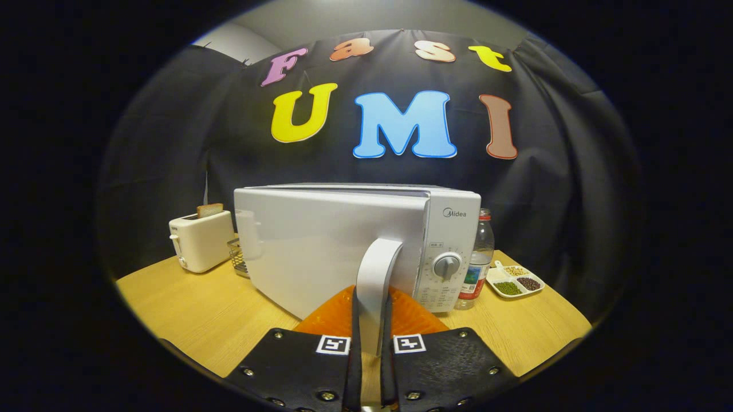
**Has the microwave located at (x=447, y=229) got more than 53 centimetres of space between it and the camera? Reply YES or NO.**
NO

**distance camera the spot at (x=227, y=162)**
The camera is 68.4 centimetres from the spot at (x=227, y=162).

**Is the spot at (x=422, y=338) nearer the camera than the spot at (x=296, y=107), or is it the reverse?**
the spot at (x=422, y=338)

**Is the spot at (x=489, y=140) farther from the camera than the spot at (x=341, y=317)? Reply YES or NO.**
YES

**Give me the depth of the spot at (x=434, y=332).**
The camera is 6.5 centimetres from the spot at (x=434, y=332).

